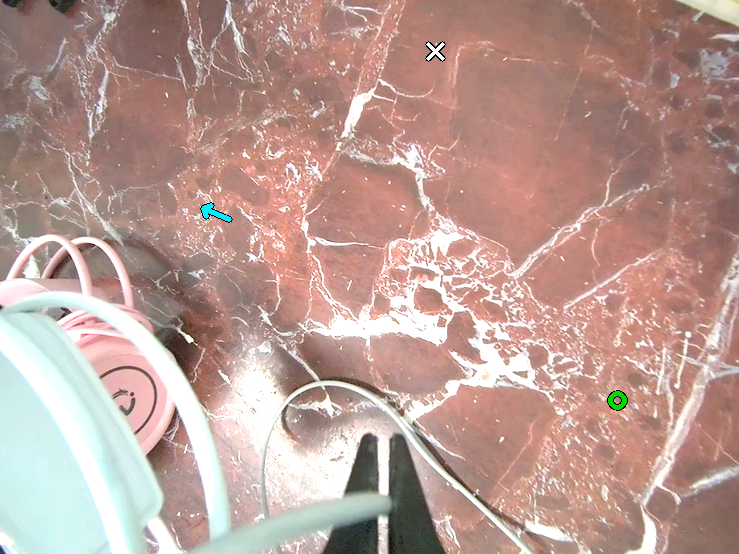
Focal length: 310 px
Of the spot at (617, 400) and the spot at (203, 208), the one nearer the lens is the spot at (617, 400).
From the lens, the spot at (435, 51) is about 23.7cm away.
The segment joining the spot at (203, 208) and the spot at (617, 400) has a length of 36.6cm.
